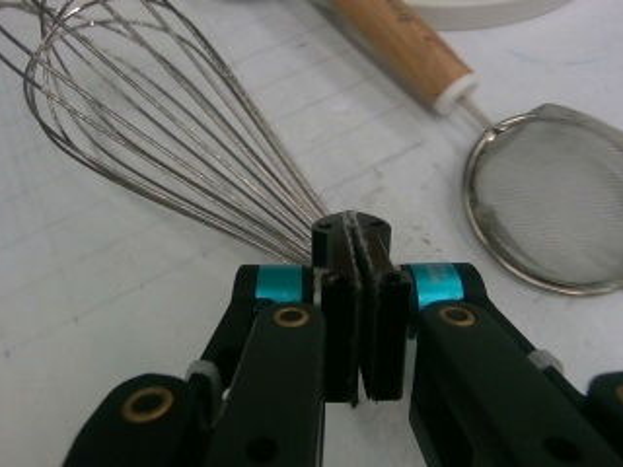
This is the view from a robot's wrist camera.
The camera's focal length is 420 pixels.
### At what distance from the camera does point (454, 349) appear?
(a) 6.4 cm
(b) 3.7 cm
(a)

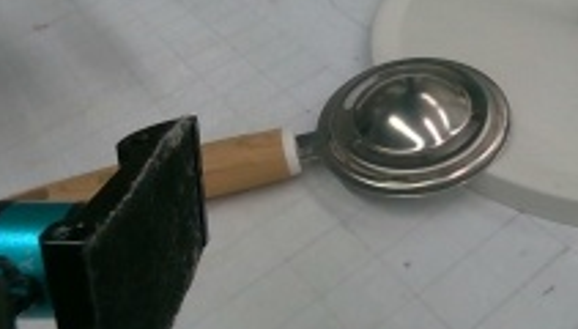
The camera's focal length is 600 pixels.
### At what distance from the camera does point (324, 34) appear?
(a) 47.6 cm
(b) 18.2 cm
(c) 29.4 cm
(c)

